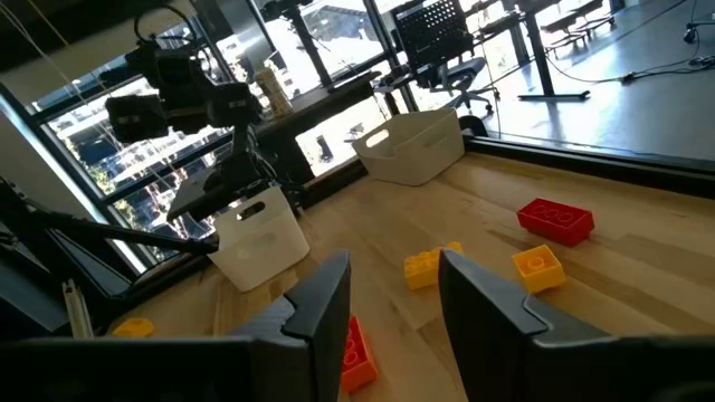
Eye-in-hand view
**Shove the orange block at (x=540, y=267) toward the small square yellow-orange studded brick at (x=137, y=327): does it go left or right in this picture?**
left

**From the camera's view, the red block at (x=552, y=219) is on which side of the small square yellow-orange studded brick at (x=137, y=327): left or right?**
right

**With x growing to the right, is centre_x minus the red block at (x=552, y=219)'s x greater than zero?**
no

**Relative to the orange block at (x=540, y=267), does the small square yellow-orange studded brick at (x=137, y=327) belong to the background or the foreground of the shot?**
the background

